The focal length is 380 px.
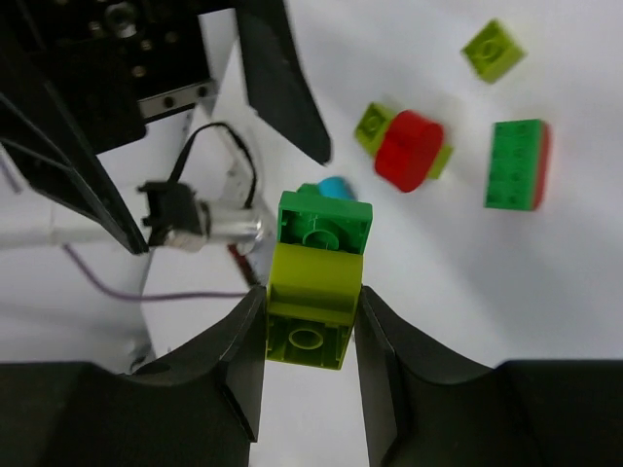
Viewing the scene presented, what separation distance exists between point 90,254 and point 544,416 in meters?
1.091

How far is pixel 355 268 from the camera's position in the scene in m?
0.135

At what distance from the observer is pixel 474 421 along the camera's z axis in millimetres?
45

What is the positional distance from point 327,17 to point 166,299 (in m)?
0.710

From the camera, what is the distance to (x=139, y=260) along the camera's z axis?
1027mm

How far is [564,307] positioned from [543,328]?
22 mm

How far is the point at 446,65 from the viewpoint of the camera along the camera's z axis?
0.338m

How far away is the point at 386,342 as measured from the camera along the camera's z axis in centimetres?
8.8

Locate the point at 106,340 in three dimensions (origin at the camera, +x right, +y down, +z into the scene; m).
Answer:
(-0.679, 0.326, 1.216)

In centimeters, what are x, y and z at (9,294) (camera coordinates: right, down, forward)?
(-76.7, 13.9, 93.9)

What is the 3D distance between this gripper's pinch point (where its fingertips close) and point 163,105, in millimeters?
137

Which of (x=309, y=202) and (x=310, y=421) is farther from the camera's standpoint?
(x=310, y=421)

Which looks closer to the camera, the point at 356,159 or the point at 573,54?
the point at 573,54

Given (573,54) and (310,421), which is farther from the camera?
(310,421)

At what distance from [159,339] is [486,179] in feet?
2.908

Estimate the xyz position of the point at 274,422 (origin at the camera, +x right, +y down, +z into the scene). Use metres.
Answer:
(-0.064, 0.269, 0.555)

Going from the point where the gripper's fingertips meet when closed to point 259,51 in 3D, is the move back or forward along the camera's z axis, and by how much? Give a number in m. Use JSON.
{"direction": "forward", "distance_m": 0.039}

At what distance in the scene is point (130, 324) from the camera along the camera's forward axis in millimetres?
1224

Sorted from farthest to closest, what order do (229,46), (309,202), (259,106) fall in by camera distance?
1. (229,46)
2. (259,106)
3. (309,202)

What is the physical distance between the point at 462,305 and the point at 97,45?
1.023ft

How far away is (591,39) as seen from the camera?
0.255 meters

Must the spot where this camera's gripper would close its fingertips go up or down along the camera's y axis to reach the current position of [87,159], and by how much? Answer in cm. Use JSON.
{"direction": "up", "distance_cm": 5.1}

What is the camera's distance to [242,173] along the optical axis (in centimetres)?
60.2

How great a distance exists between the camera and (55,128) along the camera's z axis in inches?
5.43

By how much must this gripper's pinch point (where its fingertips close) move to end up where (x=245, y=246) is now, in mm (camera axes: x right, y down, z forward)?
(-107, -9, 430)

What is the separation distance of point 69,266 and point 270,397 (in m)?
0.717

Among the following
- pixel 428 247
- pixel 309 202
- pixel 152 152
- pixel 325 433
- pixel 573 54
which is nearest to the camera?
pixel 309 202
